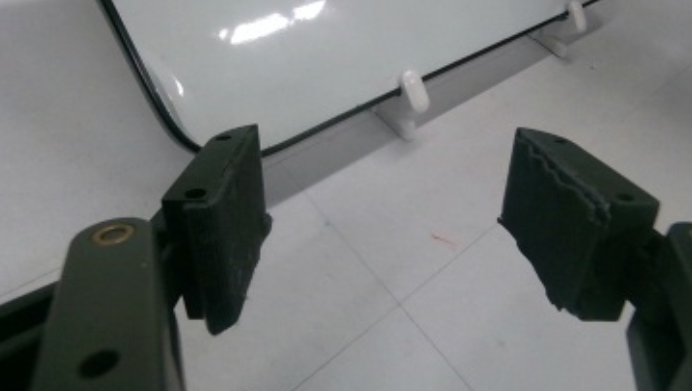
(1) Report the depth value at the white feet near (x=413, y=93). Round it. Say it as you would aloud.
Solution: Twenty-one centimetres
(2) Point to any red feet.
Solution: No red feet in this image
